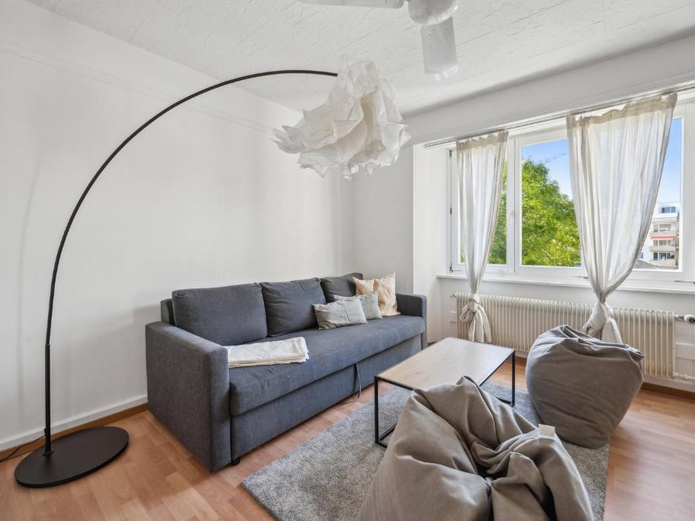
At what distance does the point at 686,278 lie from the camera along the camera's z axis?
2.61 m

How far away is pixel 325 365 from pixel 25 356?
1.79 metres

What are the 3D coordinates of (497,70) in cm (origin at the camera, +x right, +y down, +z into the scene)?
(125, -157, 270)

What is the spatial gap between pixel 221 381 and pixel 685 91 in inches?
146

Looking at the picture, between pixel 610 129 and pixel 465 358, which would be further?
pixel 610 129

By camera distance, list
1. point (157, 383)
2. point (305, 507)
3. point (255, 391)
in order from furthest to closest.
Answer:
point (157, 383), point (255, 391), point (305, 507)

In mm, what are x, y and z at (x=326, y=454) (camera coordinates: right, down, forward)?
(-121, 1097, 1839)

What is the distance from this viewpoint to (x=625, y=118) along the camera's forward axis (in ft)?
8.62

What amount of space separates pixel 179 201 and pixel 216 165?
47cm

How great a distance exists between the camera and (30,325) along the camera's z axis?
1.92 metres

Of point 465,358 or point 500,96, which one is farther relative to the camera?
point 500,96

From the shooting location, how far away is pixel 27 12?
73.7 inches

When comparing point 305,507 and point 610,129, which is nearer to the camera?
point 305,507

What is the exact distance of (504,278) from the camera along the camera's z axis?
347 centimetres

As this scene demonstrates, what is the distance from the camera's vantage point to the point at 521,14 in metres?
2.04

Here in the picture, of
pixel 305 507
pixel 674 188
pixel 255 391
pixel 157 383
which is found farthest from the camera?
pixel 674 188

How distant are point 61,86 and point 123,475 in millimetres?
2305

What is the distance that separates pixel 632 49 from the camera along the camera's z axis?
244 centimetres

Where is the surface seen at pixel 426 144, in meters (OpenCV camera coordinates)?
(0.87, -1.29, 3.61)

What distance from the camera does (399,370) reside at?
204 cm

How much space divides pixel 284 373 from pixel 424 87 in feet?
8.89

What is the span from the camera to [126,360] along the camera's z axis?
7.54 feet

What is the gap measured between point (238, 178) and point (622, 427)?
11.4 feet
